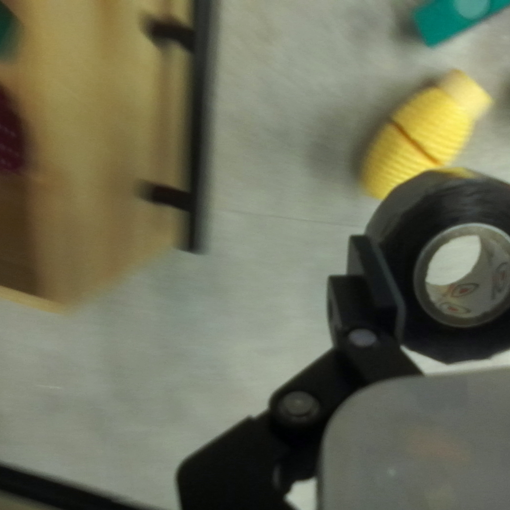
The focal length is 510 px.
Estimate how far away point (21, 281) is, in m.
0.22
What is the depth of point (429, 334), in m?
0.15
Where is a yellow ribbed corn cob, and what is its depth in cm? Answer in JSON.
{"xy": [420, 140], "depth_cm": 25.5}
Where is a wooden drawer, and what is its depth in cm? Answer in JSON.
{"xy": [90, 75], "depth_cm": 20.3}
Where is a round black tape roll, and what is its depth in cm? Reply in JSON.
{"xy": [474, 316], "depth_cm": 15.3}
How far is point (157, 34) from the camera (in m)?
0.23
